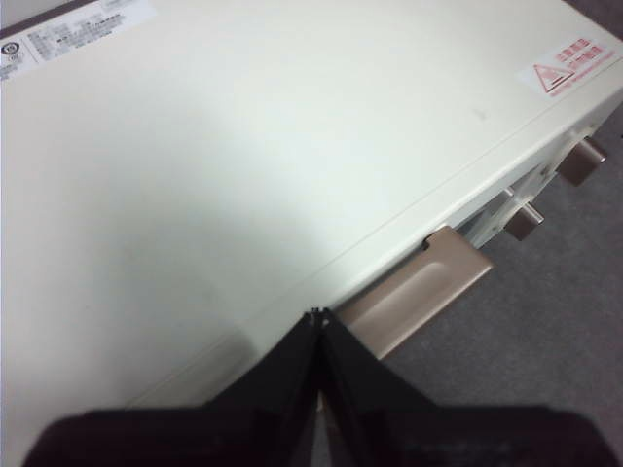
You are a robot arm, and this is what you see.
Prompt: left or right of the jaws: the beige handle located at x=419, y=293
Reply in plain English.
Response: To reach the beige handle located at x=419, y=293, the hand has to go right.

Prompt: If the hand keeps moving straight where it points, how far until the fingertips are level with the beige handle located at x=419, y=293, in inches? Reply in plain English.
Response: To be level with the beige handle located at x=419, y=293, the gripper must still advance 1.7 in.

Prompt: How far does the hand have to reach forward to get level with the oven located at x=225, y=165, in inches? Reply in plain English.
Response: Measured along the approach axis, the fingertips are short of the oven located at x=225, y=165 by 3.1 in.

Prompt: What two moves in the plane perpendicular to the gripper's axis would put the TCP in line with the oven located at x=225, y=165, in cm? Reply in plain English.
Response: In the gripper's own frame, pointing the fingers straight at the oven located at x=225, y=165 calls for a shift of 4.0 cm to the left and 3.3 cm up.

